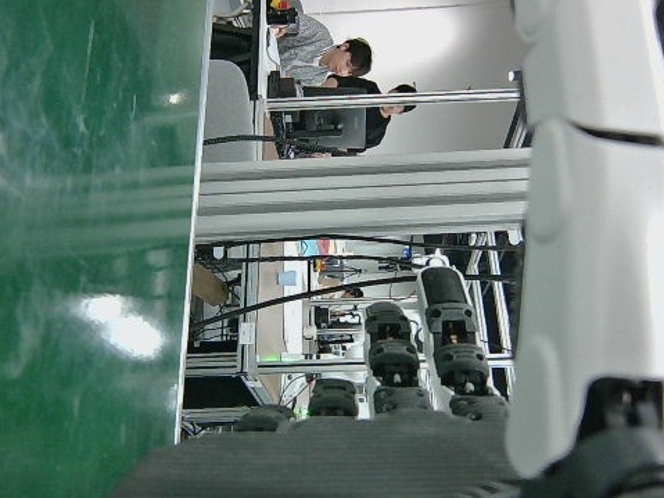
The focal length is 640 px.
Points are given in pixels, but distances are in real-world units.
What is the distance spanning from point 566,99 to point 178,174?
0.879ft

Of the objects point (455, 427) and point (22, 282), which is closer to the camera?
point (455, 427)

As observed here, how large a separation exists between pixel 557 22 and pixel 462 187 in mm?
429

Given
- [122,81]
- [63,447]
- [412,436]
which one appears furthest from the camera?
[122,81]

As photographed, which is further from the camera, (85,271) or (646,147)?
(85,271)

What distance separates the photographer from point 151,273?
26.8 centimetres

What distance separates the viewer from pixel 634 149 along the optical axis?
7.2 centimetres

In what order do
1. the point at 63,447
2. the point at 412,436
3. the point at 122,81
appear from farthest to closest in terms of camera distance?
the point at 122,81
the point at 63,447
the point at 412,436

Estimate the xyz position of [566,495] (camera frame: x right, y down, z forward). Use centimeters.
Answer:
(2.5, 2.6, 6.9)

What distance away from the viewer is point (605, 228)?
0.233 feet

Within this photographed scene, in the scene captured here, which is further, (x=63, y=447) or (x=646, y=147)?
(x=63, y=447)

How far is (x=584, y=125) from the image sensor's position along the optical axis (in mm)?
73

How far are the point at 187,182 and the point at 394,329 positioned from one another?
165 mm

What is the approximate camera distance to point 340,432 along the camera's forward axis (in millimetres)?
101

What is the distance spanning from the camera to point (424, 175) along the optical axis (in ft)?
1.646

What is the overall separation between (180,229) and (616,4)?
275 millimetres

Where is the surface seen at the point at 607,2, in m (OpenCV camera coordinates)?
(0.030, -0.027, 0.070)

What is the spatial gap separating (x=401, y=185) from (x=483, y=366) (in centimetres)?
29.5

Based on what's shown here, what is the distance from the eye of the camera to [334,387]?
237 millimetres

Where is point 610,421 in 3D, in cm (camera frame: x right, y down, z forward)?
(3.0, 1.8, 6.9)

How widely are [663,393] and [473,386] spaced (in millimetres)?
152

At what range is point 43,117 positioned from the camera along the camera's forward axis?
0.169 m

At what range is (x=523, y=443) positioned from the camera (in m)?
0.077
